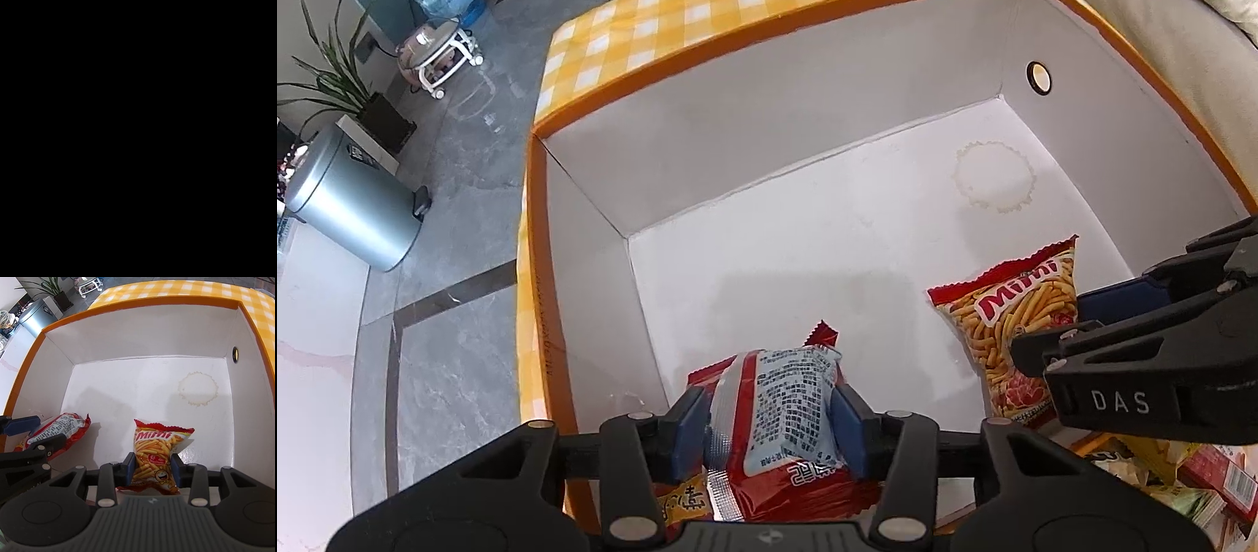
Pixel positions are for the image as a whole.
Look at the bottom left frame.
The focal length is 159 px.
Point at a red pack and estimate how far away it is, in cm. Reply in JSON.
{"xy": [65, 429], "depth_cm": 16.7}
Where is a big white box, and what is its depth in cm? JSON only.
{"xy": [134, 334], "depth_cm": 20.3}
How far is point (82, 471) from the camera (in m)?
0.082
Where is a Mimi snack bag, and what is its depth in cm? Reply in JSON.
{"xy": [158, 450], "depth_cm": 13.6}
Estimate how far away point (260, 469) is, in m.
0.106
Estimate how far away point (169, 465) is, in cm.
13.2
